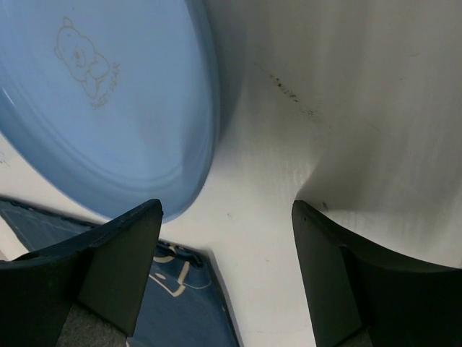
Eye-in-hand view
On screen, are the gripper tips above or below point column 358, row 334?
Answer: above
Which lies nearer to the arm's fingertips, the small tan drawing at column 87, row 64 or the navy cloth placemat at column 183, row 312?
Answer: the small tan drawing
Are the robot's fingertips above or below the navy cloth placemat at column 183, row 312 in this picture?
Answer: above
